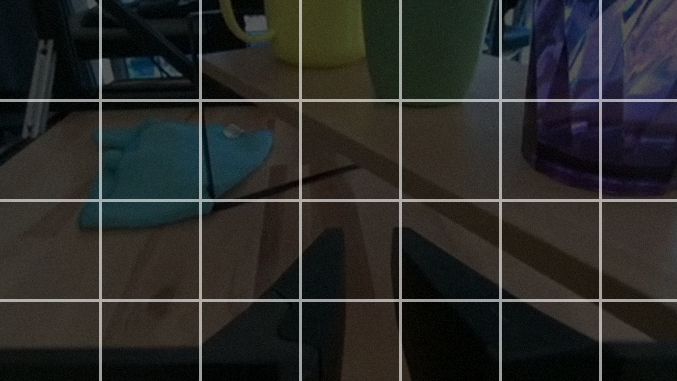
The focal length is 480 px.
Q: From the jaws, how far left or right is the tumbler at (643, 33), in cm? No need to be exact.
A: My estimate is 9 cm to the right.
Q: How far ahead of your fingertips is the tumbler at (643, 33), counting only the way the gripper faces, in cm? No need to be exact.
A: Looks like 5 cm.
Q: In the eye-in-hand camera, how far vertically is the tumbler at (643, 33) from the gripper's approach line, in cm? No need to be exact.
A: Approximately 4 cm up.
